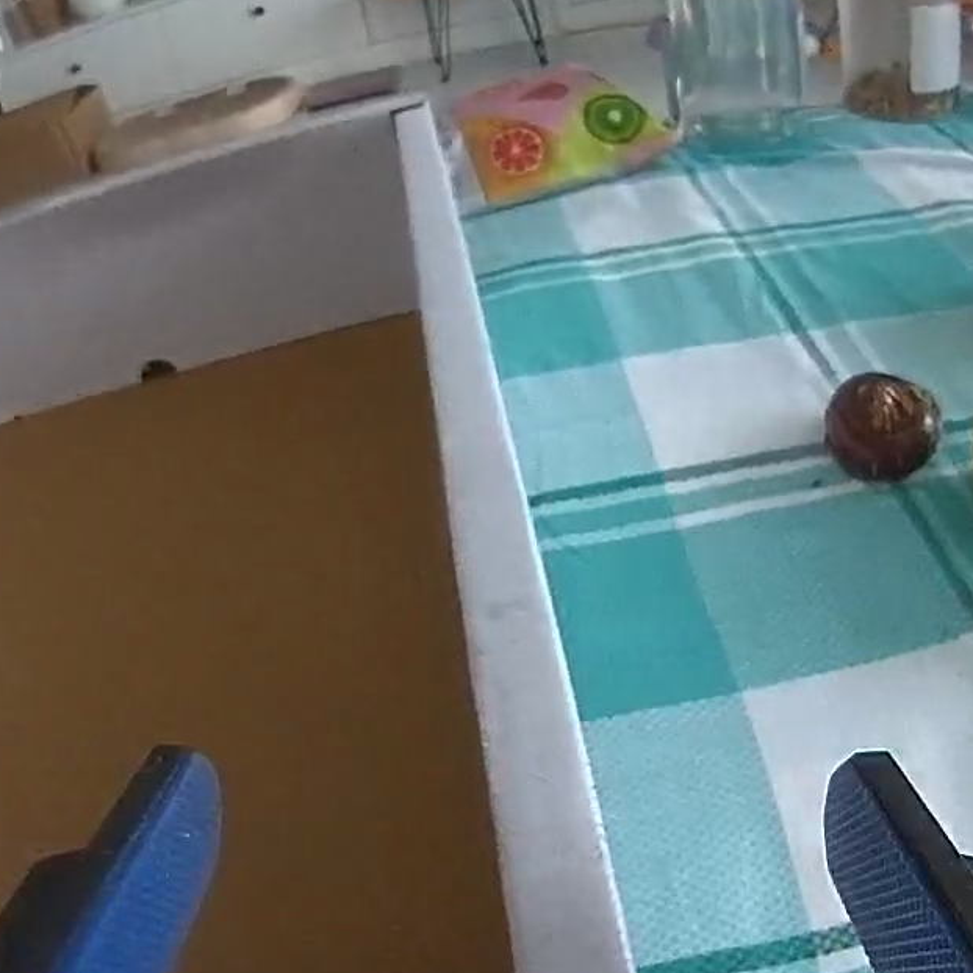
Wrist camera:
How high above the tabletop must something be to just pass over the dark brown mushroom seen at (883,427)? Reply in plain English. Measured up from the tabletop, the highest point of the dark brown mushroom seen at (883,427) is at 2.2 centimetres.
